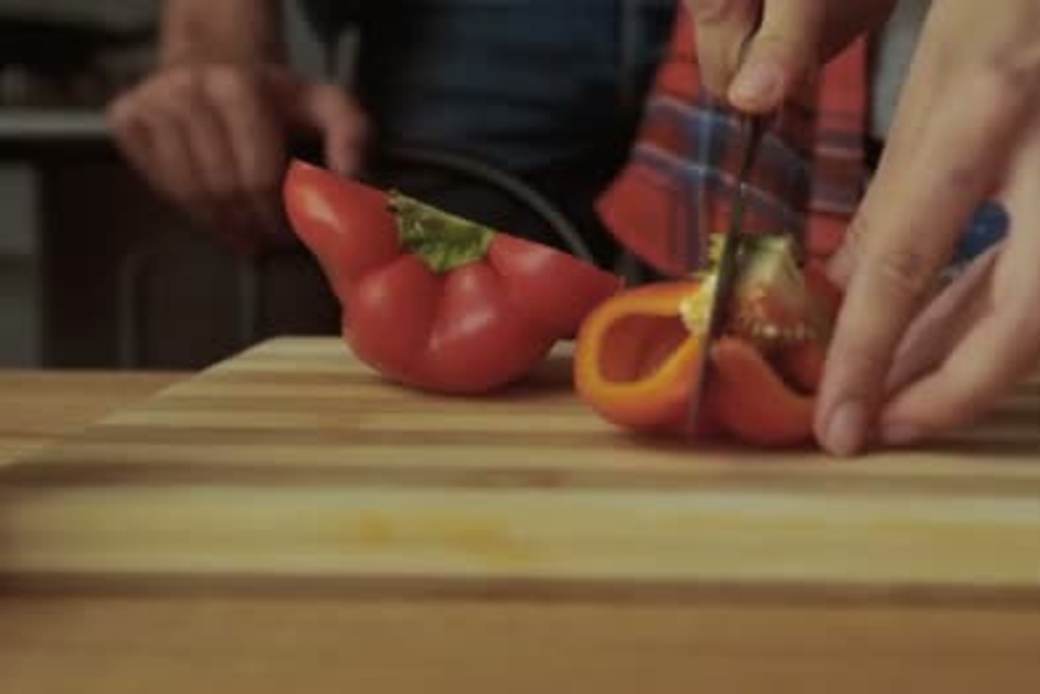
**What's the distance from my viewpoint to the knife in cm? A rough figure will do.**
About 69 cm.

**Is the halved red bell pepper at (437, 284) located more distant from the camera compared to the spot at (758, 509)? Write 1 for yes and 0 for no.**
1

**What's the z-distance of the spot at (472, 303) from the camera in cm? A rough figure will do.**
About 75 cm.

